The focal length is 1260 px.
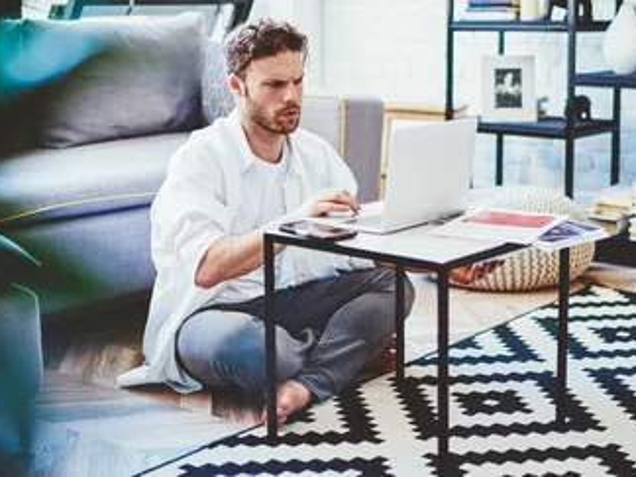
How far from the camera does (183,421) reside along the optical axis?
261 centimetres

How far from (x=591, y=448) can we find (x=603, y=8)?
2.35 metres

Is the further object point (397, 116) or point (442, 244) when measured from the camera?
point (397, 116)

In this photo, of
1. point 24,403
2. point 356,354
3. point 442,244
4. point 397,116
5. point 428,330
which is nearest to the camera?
point 24,403

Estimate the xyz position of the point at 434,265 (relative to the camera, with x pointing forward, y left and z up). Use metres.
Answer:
(2.01, -0.19, -0.04)

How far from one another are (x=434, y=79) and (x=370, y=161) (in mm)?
1290

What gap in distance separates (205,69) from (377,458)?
1.92 m

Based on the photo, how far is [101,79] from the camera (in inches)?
10.4

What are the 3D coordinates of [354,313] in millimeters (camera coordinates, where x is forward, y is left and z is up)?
(2681, -78, -159)

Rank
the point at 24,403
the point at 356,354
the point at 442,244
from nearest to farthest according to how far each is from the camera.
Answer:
the point at 24,403 → the point at 442,244 → the point at 356,354

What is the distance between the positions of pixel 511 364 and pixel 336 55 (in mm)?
2477

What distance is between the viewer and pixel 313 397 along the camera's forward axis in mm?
2641

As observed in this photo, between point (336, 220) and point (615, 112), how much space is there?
232cm

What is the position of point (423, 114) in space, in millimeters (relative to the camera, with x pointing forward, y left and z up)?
(4548, -381, 448)

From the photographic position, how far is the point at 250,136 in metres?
2.59

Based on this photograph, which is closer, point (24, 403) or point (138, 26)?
point (24, 403)

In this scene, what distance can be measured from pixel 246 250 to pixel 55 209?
505 mm

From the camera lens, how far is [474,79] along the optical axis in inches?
189

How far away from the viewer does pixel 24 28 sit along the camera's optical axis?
0.25m

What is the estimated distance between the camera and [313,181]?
268 centimetres

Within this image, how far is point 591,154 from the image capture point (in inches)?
179

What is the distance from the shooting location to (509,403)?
2.66 metres

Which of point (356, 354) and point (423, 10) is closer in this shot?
point (356, 354)
